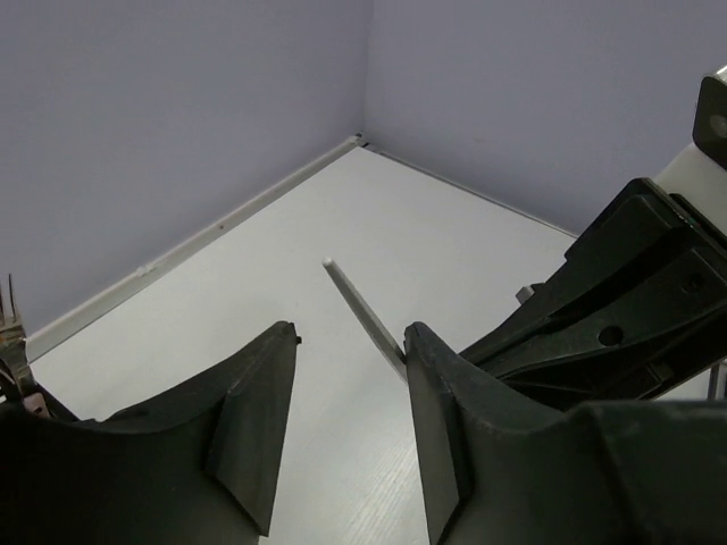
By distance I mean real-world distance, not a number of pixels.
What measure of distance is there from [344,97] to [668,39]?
0.534 metres

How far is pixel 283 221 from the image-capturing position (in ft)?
2.428

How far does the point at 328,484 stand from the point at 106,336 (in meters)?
0.337

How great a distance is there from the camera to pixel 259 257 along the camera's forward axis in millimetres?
679

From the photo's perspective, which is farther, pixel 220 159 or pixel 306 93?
pixel 306 93

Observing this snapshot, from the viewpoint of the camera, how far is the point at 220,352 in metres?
0.556

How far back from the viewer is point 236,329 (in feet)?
1.908

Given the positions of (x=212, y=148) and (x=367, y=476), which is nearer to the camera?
(x=367, y=476)

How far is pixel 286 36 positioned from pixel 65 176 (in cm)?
38.2

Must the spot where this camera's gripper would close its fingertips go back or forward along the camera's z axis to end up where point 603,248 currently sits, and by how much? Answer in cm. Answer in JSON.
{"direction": "forward", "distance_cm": 3.0}

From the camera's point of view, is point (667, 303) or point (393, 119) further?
point (393, 119)

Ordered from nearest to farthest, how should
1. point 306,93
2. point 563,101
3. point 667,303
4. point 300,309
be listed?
point 667,303 < point 300,309 < point 563,101 < point 306,93

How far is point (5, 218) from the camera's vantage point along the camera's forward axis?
1.550ft

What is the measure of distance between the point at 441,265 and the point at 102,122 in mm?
490

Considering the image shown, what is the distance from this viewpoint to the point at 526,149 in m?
0.800

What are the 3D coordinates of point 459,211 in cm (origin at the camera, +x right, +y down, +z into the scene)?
(16.7, -12.1, 79.9)

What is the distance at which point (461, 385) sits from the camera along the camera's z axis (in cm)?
8.8

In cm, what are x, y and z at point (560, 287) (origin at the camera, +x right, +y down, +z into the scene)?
(8.1, 0.4, 18.4)

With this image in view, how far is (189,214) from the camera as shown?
0.687 m

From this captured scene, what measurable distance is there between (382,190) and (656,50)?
459 millimetres

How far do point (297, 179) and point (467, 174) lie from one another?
34.0 cm

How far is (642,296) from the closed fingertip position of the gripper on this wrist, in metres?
0.112

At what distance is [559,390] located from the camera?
194mm

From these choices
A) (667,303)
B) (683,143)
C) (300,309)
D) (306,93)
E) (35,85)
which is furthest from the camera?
(306,93)

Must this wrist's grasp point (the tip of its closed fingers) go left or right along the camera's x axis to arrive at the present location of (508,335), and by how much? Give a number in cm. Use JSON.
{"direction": "right", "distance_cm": 6.5}

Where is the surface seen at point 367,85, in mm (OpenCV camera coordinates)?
(2, -399, 915)

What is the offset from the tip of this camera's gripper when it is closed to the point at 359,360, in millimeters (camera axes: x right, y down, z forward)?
(-3, 87, 414)
